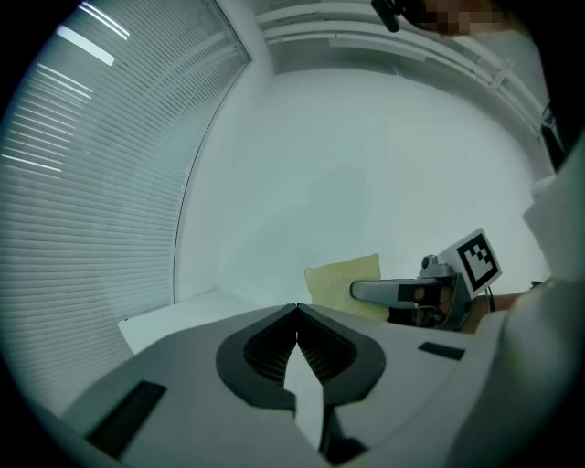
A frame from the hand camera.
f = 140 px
> what depth is point (183,217) at
Report lengths in inches. Leave out the unit.
21.8
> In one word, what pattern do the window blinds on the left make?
Stripes
> Between point (178,299) and the point seen at (342,281), which is nearer the lens?
point seen at (342,281)
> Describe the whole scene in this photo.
A wide-angle view looks past dark gripper fingers toward a large, plain pale surface. A second hand-held device with a black-and-white square marker is at the right, touching a yellowish cloth or sheet. Window blinds cover the left side, and part of a person is visible at the upper right.
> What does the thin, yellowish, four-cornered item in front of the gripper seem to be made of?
Cloth or paper-like material
> Distance of the point seen at (342,281) relative to point (178,299), in inches? Leave out the unit.
30.7
